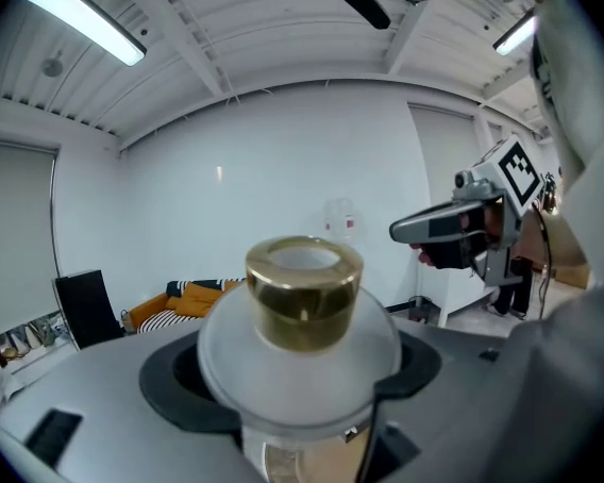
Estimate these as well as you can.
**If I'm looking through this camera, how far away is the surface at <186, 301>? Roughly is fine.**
About 1.5 metres.

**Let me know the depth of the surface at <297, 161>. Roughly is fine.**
1.6 metres or so.

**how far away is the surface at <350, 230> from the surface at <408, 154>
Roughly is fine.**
Best guess: 1.2 metres.

